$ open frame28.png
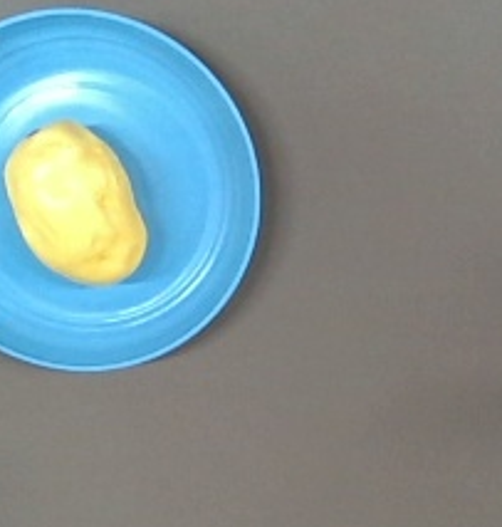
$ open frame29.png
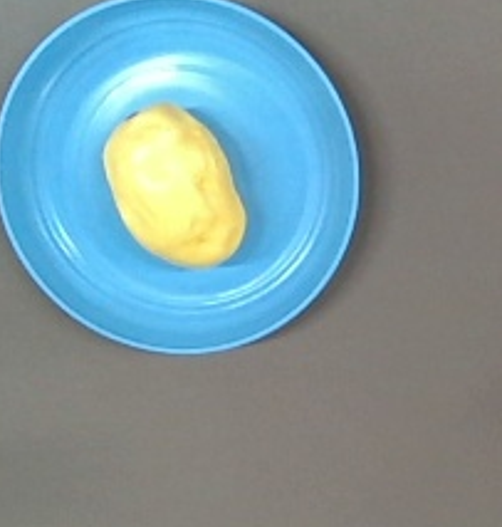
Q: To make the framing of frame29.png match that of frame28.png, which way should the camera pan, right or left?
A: right
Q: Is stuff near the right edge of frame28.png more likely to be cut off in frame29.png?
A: yes
